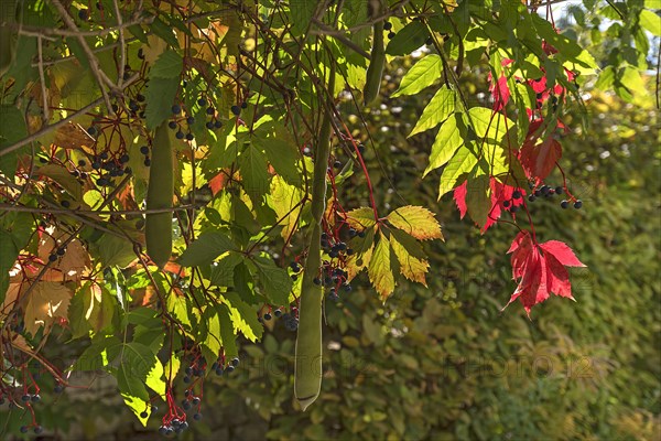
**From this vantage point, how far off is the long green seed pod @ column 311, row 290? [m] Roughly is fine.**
1.3 m.

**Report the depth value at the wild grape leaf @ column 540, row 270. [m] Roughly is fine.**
1.5 m.

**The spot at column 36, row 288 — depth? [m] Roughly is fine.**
1.5 m.

